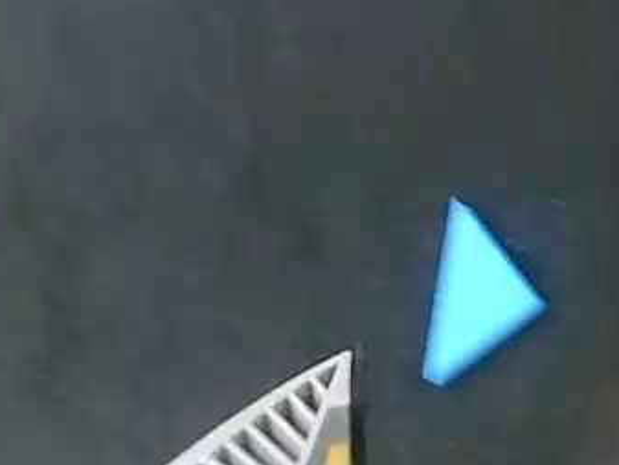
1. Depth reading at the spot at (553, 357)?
8.2 inches
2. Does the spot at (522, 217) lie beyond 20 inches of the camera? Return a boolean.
false
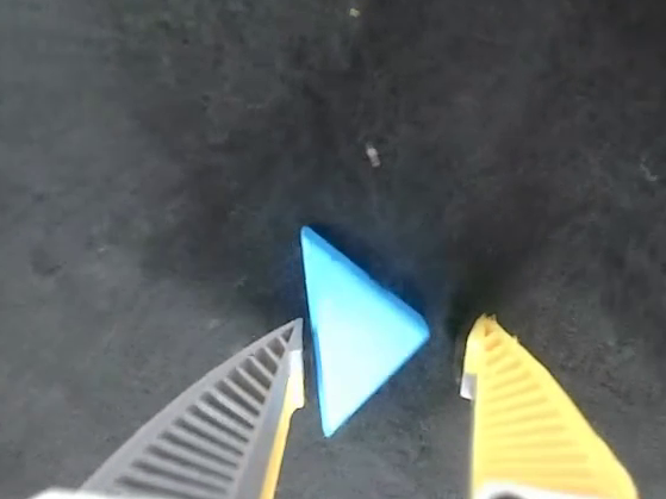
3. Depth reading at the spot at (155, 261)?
4.5 inches
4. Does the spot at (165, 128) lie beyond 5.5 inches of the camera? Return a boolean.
false
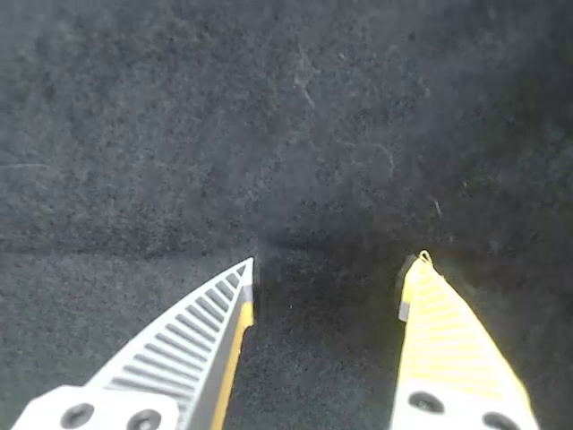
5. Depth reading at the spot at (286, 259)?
5.1 inches
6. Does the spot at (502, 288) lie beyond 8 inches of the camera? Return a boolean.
false
